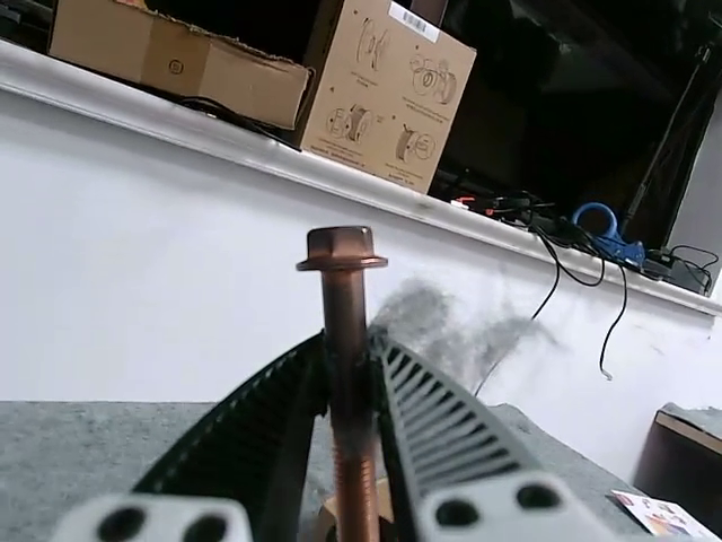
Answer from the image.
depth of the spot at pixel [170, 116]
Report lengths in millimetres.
Around 377 millimetres
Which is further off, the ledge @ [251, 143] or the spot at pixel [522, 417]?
The spot at pixel [522, 417]
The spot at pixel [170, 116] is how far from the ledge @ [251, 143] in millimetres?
Around 67 millimetres
